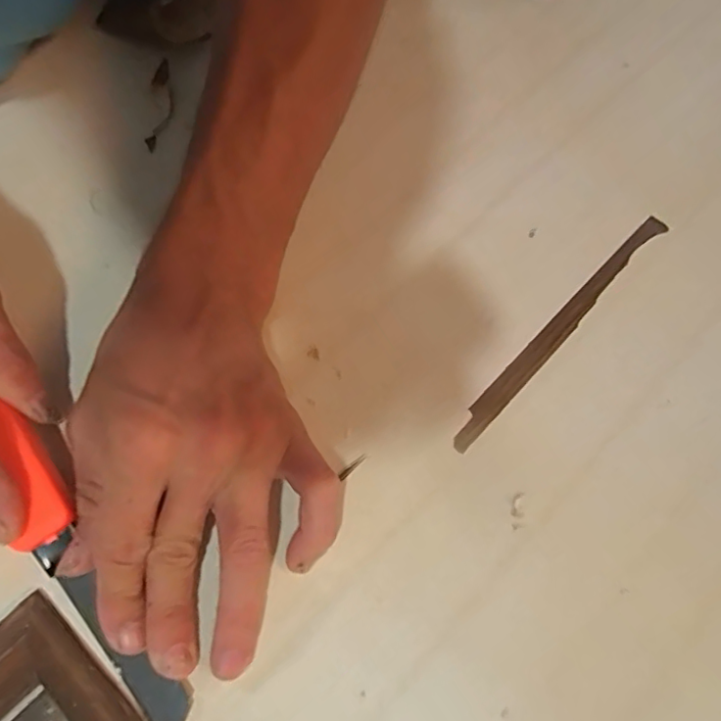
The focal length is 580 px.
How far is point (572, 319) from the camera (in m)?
0.279
